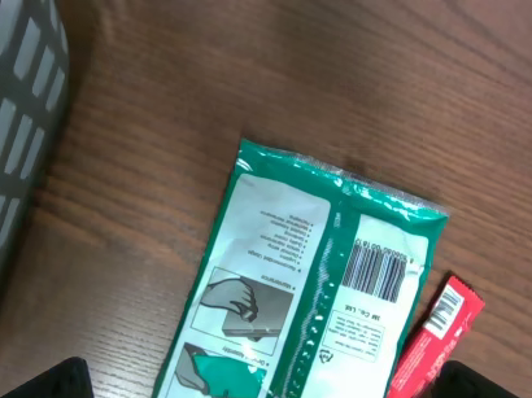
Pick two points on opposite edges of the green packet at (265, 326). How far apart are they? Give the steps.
Actual size ≈ 13.1 cm
Edge pixels: (188, 300), (392, 370)
Apparent size = √((392 - 188)² + (370 - 300)²) = 216 px
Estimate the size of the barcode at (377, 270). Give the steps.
Actual size ≈ 3.5 cm
Edge pixels: (349, 261), (402, 279)
Apparent size = √((402 - 349)² + (279 - 261)²) = 56 px
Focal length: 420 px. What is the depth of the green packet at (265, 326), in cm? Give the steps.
Depth = focal length × actual size / apparent size = 420 × 13.1 / 216 = 25.5 cm
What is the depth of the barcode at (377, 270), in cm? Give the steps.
Depth = focal length × actual size / apparent size = 420 × 3.5 / 56 = 26.2 cm
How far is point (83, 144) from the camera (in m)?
0.26
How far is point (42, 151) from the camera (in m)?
0.22
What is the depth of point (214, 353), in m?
0.25
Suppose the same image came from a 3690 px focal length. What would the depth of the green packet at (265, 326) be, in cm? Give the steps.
Depth = focal length × actual size / apparent size = 3690 × 13.1 / 216 = 223.8 cm
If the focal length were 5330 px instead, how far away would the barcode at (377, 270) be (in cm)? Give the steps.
Depth = focal length × actual size / apparent size = 5330 × 3.5 / 56 = 333.1 cm
